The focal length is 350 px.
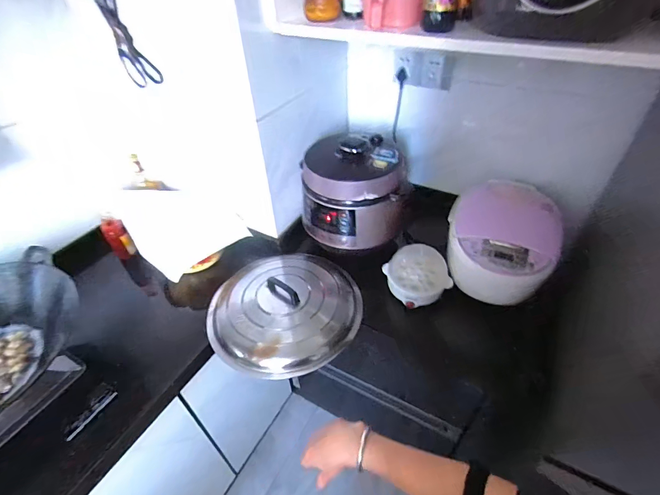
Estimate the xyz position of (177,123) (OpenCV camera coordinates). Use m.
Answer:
(-0.462, -0.375, 1.058)

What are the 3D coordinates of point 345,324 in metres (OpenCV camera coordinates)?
(0.040, 0.194, 0.883)

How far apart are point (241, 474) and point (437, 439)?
27.35 inches

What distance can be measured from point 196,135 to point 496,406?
1171mm

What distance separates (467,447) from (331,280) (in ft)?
2.092

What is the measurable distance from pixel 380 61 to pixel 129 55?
0.704m

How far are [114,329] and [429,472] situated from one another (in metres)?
0.825

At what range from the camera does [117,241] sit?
103.1 centimetres

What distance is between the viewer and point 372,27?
0.679 meters

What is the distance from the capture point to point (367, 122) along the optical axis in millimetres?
1292

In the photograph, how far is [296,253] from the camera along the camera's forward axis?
1.086m

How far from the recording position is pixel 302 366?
2.846 ft

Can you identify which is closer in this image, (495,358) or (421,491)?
(421,491)

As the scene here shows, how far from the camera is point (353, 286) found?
932 mm

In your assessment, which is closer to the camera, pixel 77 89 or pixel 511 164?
pixel 77 89

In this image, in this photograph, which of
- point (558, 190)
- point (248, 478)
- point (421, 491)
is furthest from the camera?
point (248, 478)

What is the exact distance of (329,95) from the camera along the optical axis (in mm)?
1053

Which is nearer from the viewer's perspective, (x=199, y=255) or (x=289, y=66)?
(x=289, y=66)

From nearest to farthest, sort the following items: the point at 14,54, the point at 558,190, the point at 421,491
the point at 421,491, the point at 14,54, the point at 558,190

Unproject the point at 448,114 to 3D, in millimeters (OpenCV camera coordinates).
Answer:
(358, -402, 1056)

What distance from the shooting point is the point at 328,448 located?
1.511ft

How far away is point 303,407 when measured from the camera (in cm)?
139.0

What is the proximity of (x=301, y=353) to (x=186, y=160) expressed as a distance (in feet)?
2.342
